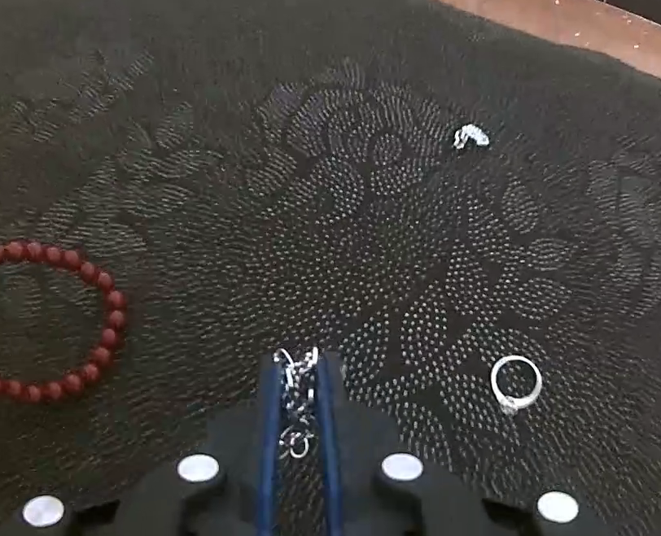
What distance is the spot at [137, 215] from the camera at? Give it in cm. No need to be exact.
20 cm
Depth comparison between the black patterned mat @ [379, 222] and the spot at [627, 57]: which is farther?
the spot at [627, 57]
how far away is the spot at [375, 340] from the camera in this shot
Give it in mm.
176 mm
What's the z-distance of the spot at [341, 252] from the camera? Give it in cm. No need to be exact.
19 cm
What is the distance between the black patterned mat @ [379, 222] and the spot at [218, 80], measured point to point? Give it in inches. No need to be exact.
5 in
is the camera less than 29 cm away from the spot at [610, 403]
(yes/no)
yes
